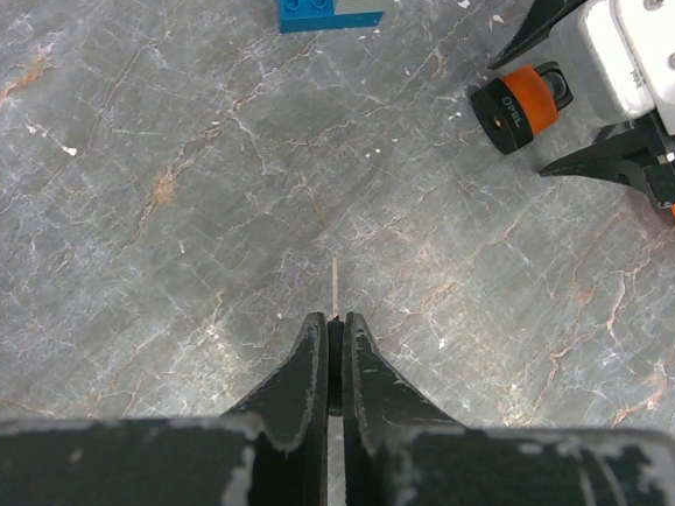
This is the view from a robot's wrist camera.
What's the distance to pixel <134, 217> from the camera position, in centimetres? Its depth is about 30.2 centimetres.
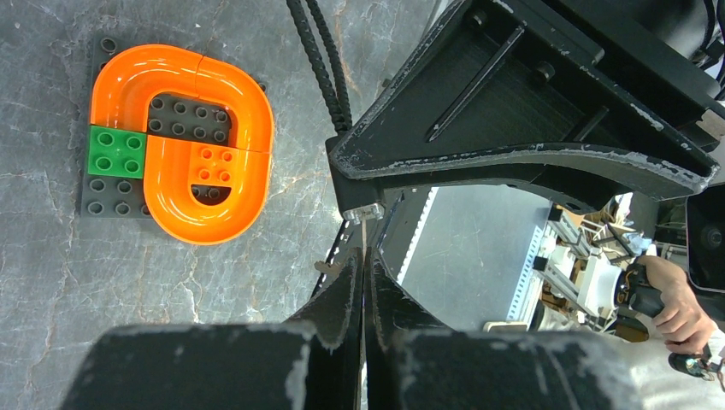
What's the distance to pixel <45, 21> from the camera position, in centimetres? Its depth is about 23.5 centimetres.
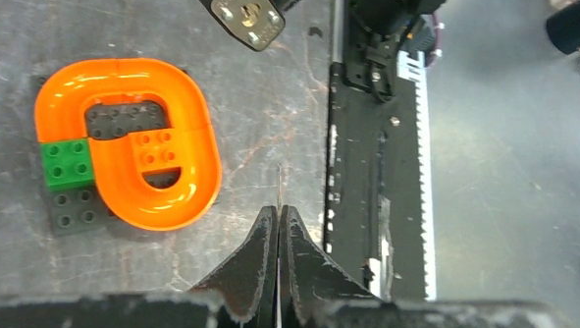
What's the distance to pixel <260, 246> from the camera position, in centimetres? Its depth is about 10.3 centimetres.
